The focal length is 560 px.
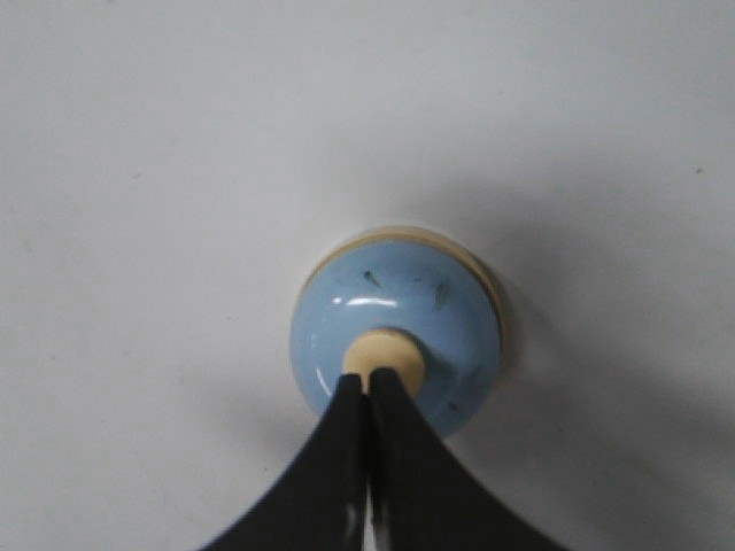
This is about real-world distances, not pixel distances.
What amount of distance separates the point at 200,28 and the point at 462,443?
150 millimetres

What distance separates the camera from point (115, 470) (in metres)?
0.195

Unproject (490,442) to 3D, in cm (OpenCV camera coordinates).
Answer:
(4.0, 5.6, 17.7)

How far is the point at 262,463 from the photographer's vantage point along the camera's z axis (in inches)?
7.42

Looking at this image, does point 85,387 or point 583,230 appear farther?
point 85,387

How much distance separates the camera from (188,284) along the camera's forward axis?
18.2 centimetres

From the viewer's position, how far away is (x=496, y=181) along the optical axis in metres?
0.165

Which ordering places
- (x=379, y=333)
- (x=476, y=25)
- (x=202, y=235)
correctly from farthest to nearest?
(x=202, y=235) > (x=476, y=25) > (x=379, y=333)

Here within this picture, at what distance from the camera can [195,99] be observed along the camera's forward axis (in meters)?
0.173

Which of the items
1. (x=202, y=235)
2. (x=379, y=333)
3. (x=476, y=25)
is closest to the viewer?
(x=379, y=333)

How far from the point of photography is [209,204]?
0.178m

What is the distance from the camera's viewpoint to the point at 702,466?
0.170 meters

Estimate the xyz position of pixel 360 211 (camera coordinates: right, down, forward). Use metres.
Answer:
(-0.001, -0.015, 0.172)

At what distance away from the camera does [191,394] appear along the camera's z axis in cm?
18.8

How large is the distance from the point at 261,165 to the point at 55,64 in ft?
0.236

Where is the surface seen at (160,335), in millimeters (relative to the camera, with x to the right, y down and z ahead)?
(-67, 24, 186)

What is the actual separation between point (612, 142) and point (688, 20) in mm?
36

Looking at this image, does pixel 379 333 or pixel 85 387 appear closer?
pixel 379 333

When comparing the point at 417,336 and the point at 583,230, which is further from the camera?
the point at 583,230

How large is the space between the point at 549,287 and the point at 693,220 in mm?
43

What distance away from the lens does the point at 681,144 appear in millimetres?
157

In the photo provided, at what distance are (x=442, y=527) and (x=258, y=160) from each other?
132mm

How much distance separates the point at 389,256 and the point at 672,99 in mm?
89
